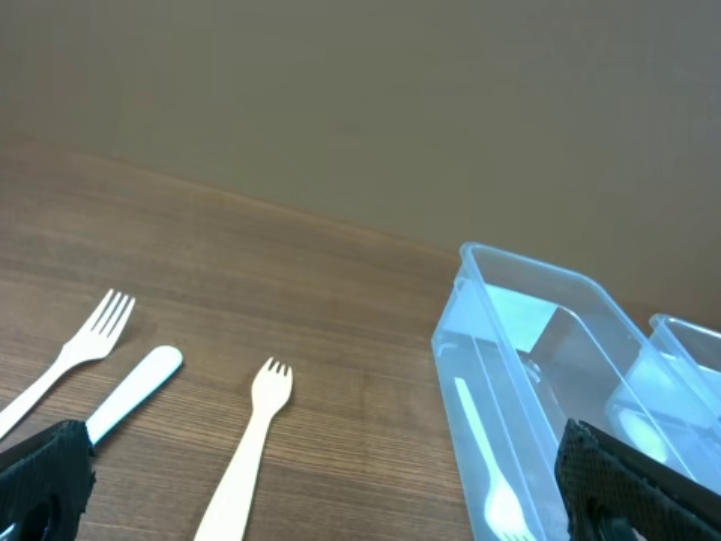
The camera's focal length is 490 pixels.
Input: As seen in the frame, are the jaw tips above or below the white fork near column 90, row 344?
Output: In the frame, the jaw tips are below the white fork near column 90, row 344.
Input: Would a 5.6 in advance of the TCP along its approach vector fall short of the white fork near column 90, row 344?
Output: Yes.
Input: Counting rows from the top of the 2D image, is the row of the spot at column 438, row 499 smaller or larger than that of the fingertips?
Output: The row number is larger for the spot at column 438, row 499.
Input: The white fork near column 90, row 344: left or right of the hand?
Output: Relative to my fingers, the white fork near column 90, row 344 is on my left.
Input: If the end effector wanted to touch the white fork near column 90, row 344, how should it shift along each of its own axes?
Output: Using the gripper's own axes, the move from the fingertips to the white fork near column 90, row 344 is 6.3 in left, 4.6 in down and 8.0 in forward.
